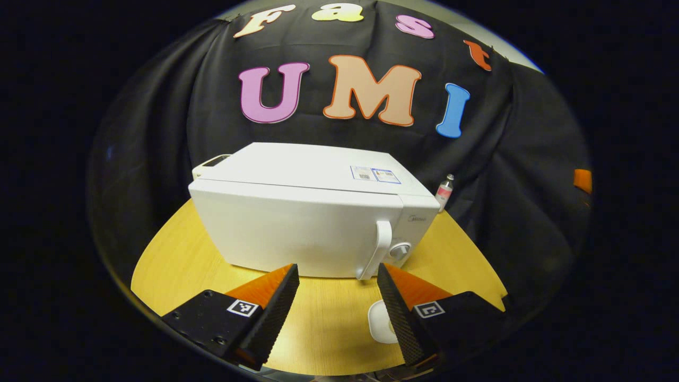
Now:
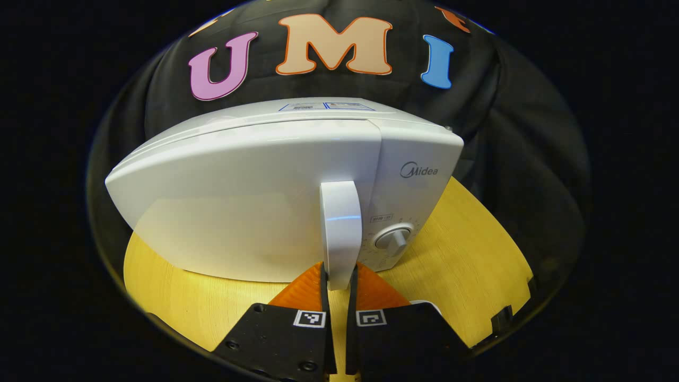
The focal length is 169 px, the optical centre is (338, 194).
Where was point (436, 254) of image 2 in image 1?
[425, 270]
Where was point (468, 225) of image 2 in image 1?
[454, 252]
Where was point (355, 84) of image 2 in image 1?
[383, 132]
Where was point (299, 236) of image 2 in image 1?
[354, 243]
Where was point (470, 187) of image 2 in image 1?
[466, 224]
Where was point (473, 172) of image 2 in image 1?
[470, 211]
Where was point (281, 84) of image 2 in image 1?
[324, 123]
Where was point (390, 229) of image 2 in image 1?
[398, 245]
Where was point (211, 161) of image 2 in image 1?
[331, 205]
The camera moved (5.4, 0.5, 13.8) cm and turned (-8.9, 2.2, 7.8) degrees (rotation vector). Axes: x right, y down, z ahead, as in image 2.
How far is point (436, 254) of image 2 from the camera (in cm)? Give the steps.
In image 1: (425, 270)
Lens distortion: too large to triangulate
Depth: about 26.7 cm
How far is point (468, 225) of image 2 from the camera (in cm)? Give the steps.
In image 1: (454, 252)
Lens distortion: too large to triangulate
Depth: about 31.8 cm
